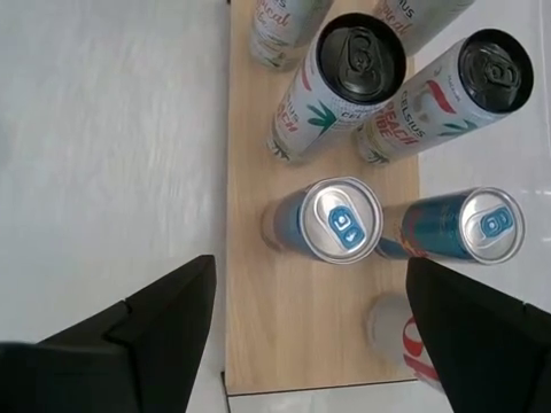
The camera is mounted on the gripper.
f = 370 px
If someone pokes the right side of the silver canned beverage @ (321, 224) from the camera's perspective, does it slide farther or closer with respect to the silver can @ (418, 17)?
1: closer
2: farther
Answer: 2: farther
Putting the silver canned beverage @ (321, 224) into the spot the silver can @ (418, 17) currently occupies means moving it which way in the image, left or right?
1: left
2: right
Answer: 2: right
